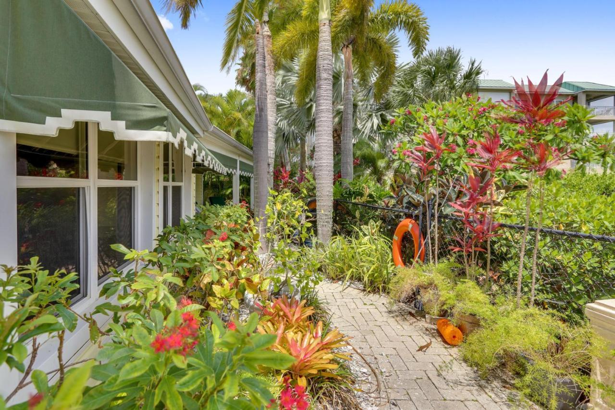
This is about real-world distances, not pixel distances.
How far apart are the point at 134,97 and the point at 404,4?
1093 centimetres

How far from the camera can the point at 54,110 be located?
160 cm

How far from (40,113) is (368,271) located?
516 cm

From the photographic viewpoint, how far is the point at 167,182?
213 inches

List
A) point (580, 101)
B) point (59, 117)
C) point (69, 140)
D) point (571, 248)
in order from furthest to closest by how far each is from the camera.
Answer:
1. point (580, 101)
2. point (571, 248)
3. point (69, 140)
4. point (59, 117)

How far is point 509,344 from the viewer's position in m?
2.83

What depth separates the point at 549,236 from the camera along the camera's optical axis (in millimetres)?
3611

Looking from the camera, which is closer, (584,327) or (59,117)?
(59,117)

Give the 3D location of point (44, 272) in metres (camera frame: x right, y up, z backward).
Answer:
(-1.12, -0.29, -1.39)

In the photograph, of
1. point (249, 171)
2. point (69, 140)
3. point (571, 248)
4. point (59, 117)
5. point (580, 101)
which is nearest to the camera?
point (59, 117)

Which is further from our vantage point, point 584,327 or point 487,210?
point 487,210

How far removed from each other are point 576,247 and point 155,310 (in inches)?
155

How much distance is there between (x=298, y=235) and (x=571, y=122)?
6.46m

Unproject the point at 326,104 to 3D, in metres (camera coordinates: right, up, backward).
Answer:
(0.45, 2.39, -7.75)

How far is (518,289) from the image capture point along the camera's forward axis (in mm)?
3283

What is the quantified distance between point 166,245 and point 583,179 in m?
11.3

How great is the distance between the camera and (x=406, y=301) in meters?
5.15

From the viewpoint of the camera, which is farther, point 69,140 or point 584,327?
point 584,327

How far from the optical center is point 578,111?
123 inches

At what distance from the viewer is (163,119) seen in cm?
244

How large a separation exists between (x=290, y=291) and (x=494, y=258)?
2.90 metres

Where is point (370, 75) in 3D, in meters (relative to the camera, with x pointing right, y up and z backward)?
(2.68, 5.48, -13.80)

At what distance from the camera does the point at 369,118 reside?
16938 millimetres
